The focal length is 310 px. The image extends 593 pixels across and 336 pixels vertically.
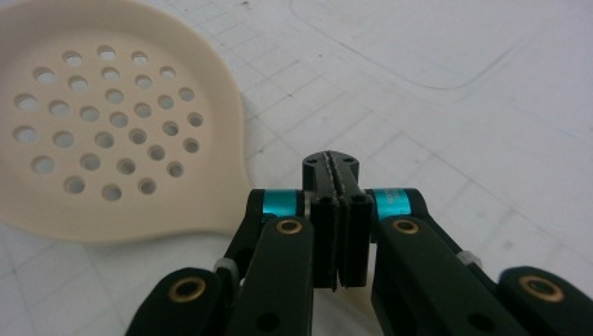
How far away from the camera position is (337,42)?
19.5 centimetres

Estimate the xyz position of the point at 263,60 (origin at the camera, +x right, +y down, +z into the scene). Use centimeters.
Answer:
(-2.0, -6.5, 18.6)

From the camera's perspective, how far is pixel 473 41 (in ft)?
0.633

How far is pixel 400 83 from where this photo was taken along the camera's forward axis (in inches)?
6.76

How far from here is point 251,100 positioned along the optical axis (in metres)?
0.166

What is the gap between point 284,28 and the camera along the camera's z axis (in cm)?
20.5

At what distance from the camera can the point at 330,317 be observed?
10.5 cm

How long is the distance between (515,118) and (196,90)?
0.159m

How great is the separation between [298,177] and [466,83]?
11.3cm

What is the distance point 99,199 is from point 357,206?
0.323 feet

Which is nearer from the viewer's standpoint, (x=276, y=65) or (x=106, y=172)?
(x=106, y=172)

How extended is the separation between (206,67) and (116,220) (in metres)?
0.075

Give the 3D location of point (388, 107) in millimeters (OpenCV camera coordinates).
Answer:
(49, -32, 161)

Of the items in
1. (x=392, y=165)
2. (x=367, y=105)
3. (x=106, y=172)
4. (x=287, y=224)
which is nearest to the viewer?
(x=287, y=224)

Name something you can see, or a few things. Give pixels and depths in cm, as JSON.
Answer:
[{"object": "slotted spoon", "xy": [104, 126], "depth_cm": 10.6}]

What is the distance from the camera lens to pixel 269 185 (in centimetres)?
13.5

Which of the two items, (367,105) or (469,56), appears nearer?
(367,105)

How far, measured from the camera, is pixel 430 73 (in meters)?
0.176
